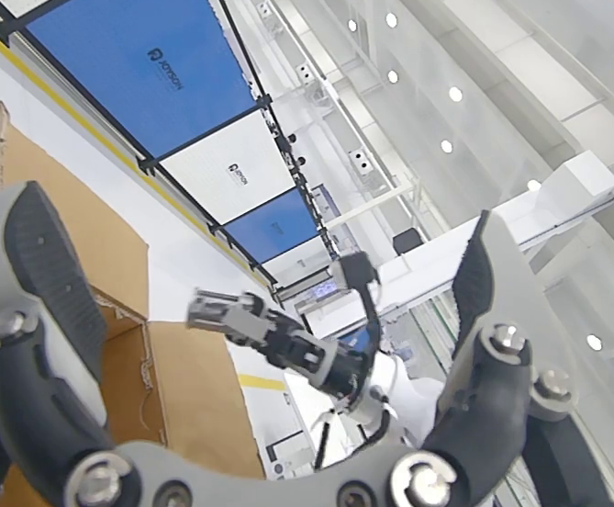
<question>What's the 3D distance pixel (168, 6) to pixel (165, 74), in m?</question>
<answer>Around 0.465 metres.</answer>
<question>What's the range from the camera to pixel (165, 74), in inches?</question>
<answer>Approximately 103.5 inches.</answer>
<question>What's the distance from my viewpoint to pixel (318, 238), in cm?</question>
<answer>545.2 centimetres from the camera.</answer>
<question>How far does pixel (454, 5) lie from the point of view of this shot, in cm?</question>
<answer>Looks like 600.5 centimetres.</answer>
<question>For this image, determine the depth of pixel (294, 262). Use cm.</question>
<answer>556.3 centimetres.</answer>
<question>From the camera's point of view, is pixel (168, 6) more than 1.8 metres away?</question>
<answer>Yep.</answer>
